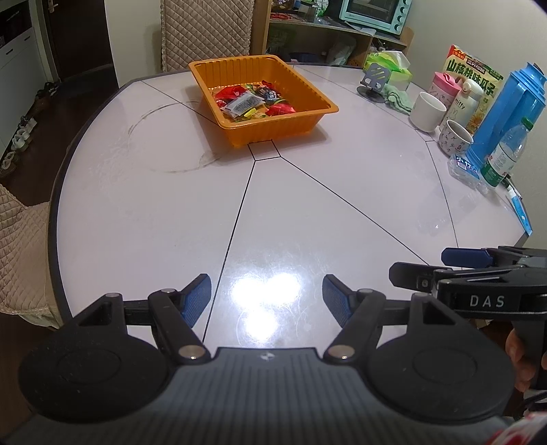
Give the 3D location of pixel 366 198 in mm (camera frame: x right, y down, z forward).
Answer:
(161, -31, 396)

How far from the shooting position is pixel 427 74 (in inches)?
42.64

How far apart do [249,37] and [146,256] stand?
1.18 meters

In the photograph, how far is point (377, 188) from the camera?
16.20 inches

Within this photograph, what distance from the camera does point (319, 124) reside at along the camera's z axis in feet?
1.62

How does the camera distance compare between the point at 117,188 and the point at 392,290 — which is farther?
the point at 117,188

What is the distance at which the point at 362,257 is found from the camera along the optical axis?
1.096 ft

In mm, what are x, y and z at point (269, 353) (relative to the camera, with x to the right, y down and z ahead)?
(0, 36, 60)

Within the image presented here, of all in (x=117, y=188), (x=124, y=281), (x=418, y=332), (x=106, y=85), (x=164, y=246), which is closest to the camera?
(x=418, y=332)

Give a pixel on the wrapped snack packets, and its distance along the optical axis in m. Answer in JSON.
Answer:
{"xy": [255, 101], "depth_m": 0.474}

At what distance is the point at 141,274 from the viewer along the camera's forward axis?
284 millimetres

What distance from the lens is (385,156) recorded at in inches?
18.43

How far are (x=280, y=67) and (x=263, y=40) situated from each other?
0.61 m

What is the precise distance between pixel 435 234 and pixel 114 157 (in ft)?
1.90

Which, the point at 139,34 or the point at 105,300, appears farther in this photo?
the point at 139,34

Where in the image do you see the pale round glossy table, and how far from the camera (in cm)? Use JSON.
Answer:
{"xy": [144, 219], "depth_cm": 32.7}

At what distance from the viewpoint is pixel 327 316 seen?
28.4 centimetres

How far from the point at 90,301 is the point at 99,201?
0.513 feet

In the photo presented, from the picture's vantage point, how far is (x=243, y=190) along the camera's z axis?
14.73 inches
